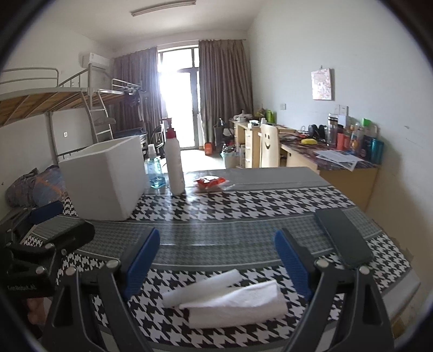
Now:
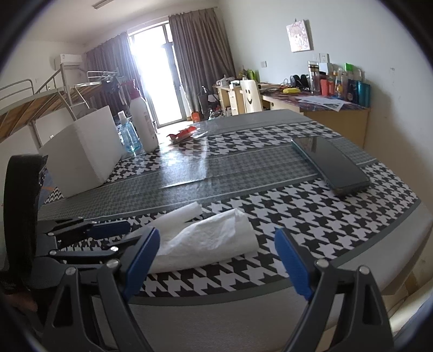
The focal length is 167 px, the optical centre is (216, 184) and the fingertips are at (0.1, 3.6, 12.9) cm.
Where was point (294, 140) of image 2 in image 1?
[316, 212]
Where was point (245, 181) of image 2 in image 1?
[275, 251]
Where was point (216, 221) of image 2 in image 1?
[259, 287]
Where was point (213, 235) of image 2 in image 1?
[257, 297]
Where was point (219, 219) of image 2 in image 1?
[262, 286]
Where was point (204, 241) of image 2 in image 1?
[249, 301]
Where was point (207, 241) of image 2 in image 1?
[251, 301]
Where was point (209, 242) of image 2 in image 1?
[253, 301]
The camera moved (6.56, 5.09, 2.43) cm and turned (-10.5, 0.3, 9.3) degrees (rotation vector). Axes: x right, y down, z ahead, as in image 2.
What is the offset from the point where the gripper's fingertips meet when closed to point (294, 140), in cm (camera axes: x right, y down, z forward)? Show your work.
In image 1: (316, 212)
Lens distortion: too large to triangulate
Depth ≈ 27.8 cm
Right of the camera ≈ 14.4 cm
Down from the camera ≈ -8.1 cm
From the fingertips = (right, down, depth) − fingertips = (14.4, -8.1, 27.8) − (0.1, 3.6, 12.9) = (14.3, -11.7, 14.9) cm
Between the fingers? no
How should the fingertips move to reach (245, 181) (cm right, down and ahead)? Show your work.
In image 1: (275, 251)
Lens distortion: too large to triangulate
Depth ≈ 23.2 cm
Right of the camera = (x − centre x) × depth ÷ focal length = (245 − 216) × 23.2 ÷ 167 = 4.0 cm
Down from the camera = (y − centre y) × depth ÷ focal length = (181 − 184) × 23.2 ÷ 167 = -0.4 cm
From the fingertips = (right, down, depth) − fingertips = (4.0, -0.4, 23.2) − (0.1, 3.6, 12.9) = (3.9, -4.0, 10.3) cm
Between the fingers? no
